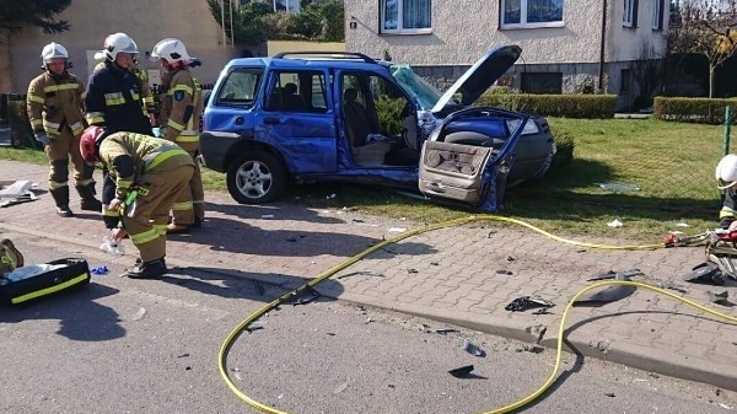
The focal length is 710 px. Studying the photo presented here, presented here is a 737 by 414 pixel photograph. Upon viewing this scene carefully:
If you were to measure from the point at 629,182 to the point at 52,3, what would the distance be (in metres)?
17.9

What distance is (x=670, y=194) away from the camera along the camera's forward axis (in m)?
8.83

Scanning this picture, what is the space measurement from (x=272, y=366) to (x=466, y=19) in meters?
19.0

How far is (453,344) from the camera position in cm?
485

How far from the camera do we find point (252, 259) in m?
6.83

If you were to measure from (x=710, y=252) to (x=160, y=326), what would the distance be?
4581mm

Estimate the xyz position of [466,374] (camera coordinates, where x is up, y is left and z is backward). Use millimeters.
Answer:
(-1015, -596, -4360)

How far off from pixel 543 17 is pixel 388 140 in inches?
528

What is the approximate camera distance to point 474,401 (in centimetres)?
402

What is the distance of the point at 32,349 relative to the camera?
15.9ft

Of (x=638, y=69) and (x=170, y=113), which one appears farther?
(x=638, y=69)

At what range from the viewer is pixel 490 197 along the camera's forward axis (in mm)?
8008

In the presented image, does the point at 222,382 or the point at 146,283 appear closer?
the point at 222,382

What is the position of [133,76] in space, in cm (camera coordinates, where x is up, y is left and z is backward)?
(149, 269, -817)

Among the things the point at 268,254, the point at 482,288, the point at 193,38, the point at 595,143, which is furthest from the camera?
the point at 193,38

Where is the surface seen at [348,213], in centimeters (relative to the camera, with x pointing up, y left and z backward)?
(-7, 24, -854)

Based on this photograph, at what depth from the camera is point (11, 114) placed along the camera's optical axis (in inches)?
579

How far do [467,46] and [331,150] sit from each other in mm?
14344

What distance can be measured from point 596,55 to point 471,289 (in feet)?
53.5

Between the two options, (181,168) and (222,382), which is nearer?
(222,382)

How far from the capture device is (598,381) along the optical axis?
4266mm

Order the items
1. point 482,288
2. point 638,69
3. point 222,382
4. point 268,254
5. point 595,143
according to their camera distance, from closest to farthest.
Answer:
point 222,382 < point 482,288 < point 268,254 < point 595,143 < point 638,69

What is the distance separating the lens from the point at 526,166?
8.49 metres
